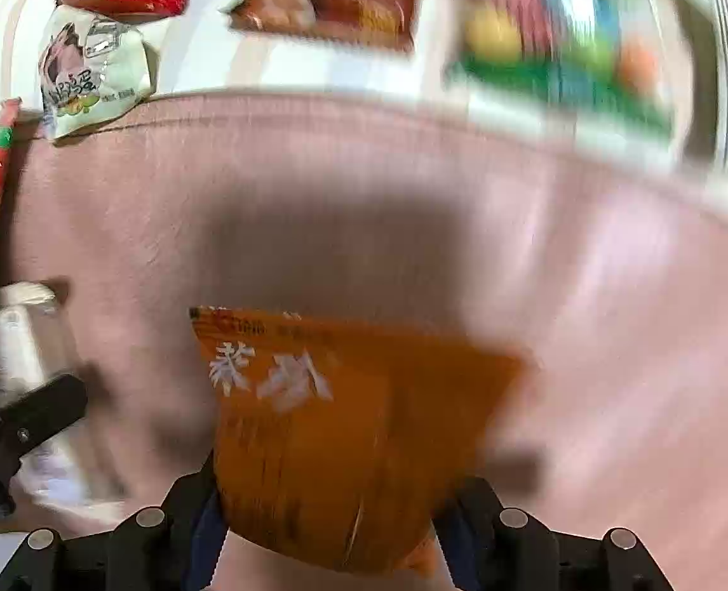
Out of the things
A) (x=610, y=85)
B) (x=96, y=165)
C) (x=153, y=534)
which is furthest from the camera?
(x=96, y=165)

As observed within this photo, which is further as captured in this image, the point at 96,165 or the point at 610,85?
the point at 96,165

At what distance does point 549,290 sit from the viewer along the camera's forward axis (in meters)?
0.115

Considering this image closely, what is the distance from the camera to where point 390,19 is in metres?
0.111

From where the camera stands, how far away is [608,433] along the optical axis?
11.7 centimetres

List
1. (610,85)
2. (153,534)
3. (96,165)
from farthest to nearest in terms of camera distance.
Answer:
(96,165), (610,85), (153,534)

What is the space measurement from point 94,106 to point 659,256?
0.739ft

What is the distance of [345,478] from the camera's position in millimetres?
76

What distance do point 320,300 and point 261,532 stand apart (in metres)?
0.073

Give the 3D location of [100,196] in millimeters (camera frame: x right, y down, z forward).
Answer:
(-108, -45, 135)

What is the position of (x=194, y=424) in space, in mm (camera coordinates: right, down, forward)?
(-69, 52, 144)

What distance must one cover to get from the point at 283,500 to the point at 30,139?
0.208m

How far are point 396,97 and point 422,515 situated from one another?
118 millimetres

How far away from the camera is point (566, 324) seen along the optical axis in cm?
11.5

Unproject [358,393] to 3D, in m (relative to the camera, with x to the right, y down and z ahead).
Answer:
(-0.001, 0.019, 0.076)

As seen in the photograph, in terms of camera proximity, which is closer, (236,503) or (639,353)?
(236,503)

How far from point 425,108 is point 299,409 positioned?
96mm

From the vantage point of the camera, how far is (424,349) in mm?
74

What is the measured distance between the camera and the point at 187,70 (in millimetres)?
122

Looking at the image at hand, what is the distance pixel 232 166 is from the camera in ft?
0.409

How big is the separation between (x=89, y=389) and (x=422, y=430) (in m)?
0.157

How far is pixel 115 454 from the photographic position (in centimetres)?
15.0

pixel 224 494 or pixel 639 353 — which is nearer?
pixel 224 494
